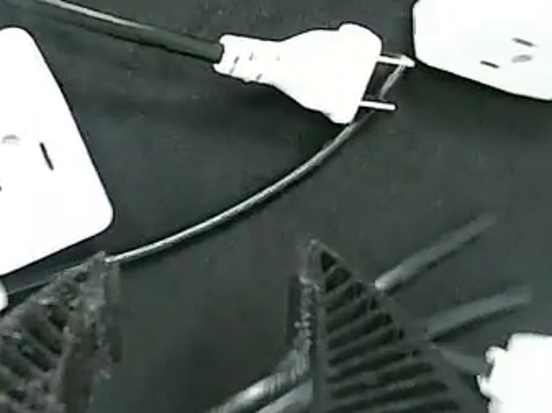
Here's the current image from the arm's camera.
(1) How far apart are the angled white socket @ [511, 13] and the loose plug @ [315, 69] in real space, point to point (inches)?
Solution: approximately 2.2 inches
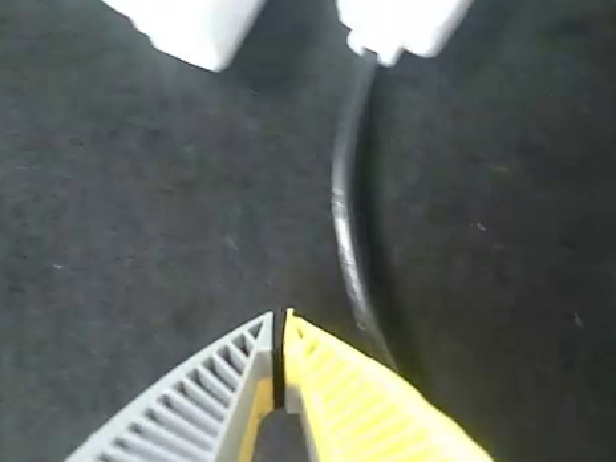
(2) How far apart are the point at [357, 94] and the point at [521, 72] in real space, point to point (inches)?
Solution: approximately 1.7 inches
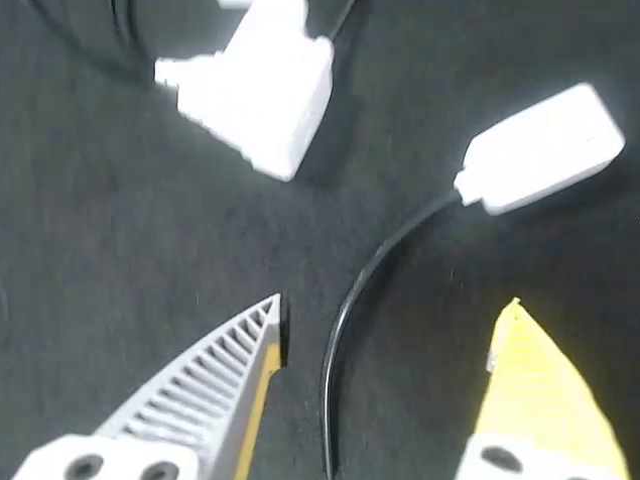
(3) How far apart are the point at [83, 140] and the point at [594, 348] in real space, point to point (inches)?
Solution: approximately 9.5 inches
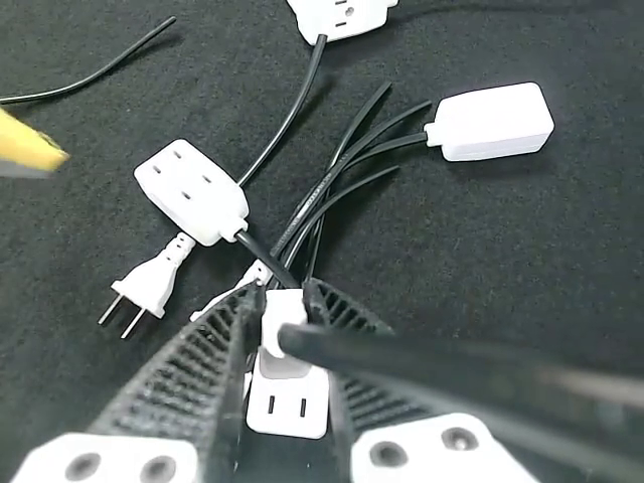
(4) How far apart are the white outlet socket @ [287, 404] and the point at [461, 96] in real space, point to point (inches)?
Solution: approximately 6.4 inches
